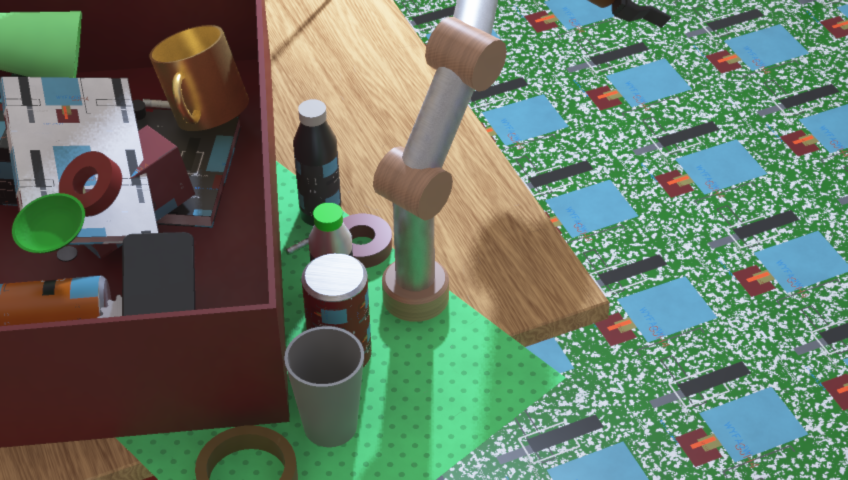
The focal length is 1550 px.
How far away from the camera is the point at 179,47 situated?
6.116ft

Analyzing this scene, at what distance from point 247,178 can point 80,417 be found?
0.407m

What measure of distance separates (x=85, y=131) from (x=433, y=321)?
0.434m

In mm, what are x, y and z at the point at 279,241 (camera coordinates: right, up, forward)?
(-161, -2, 1730)

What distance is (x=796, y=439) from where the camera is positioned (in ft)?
7.701

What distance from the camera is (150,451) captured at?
1.551 meters

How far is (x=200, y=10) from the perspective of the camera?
6.332 ft

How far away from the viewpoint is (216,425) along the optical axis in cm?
156.7

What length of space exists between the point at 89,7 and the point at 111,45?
0.205ft

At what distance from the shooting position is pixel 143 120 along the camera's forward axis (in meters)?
1.880

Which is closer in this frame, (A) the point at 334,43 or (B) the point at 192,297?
(B) the point at 192,297

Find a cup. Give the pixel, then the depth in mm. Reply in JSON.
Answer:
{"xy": [326, 365], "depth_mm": 1550}

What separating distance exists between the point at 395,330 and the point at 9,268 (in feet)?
1.449

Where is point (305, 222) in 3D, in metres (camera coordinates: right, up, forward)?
(-0.136, 0.020, 1.780)

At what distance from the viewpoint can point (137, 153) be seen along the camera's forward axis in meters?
1.712

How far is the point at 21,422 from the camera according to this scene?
1.533 m

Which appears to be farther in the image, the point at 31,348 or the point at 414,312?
the point at 414,312

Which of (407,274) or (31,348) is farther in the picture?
(407,274)
